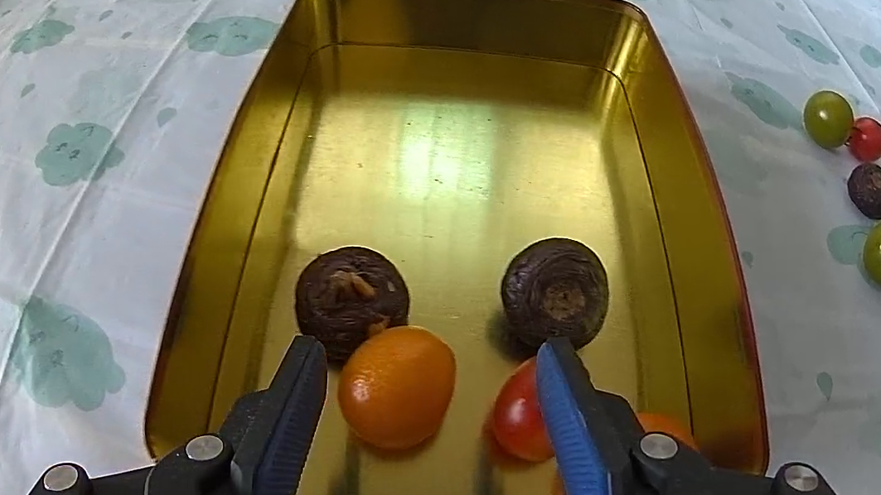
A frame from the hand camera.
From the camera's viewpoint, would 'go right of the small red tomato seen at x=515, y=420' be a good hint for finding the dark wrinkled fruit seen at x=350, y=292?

no

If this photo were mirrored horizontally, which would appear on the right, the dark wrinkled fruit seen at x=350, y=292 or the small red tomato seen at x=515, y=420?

the dark wrinkled fruit

